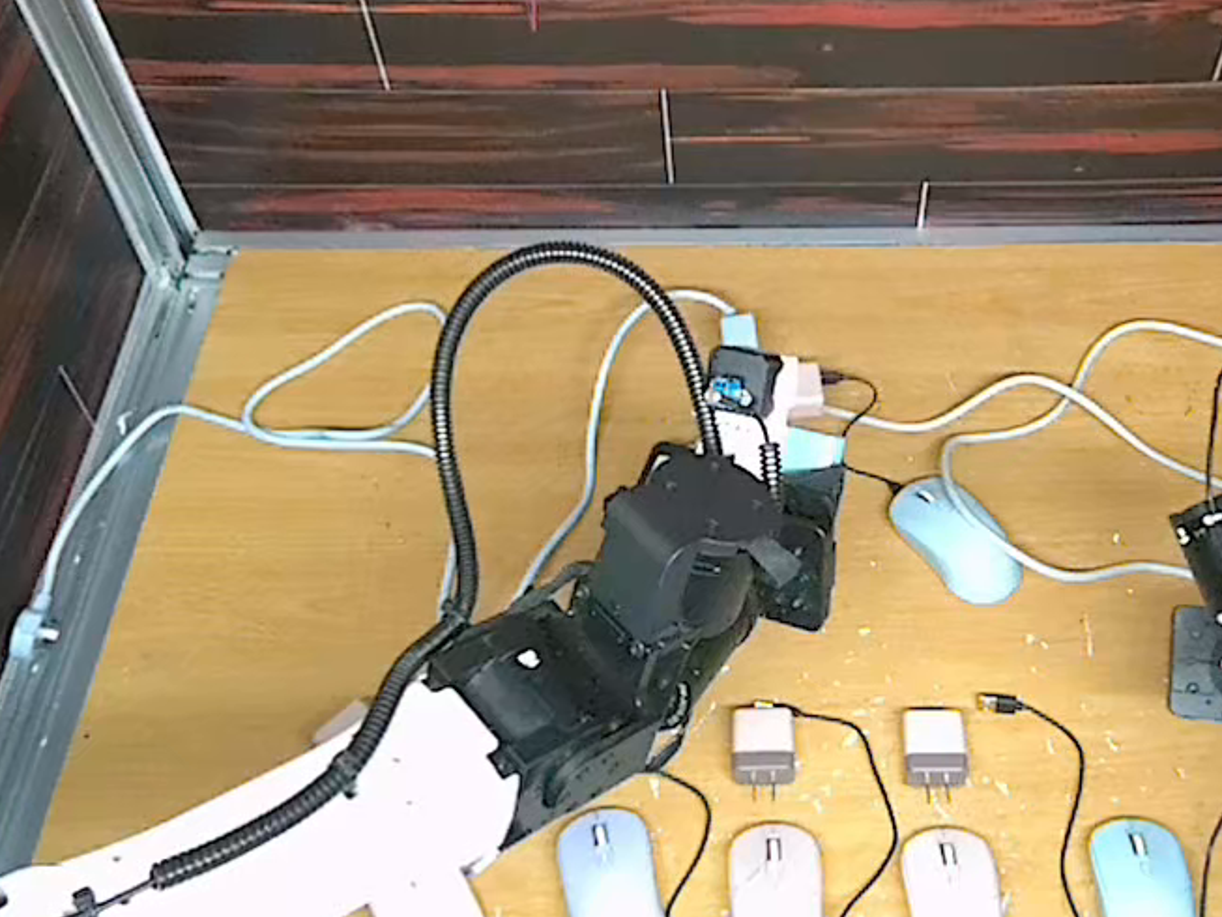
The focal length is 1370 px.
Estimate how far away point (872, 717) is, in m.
0.939
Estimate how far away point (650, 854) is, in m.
0.860
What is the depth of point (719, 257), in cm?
122.1
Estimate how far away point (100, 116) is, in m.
1.129
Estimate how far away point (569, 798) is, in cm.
56.4
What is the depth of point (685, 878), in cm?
87.3
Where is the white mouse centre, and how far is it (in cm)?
(609, 858), 84.8 cm
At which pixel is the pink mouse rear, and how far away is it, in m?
(953, 899), 0.843 m
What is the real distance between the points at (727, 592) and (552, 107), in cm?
65.9
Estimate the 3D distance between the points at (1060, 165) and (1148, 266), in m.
0.121
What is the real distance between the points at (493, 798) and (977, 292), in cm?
76.6
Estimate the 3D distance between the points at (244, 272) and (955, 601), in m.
0.690
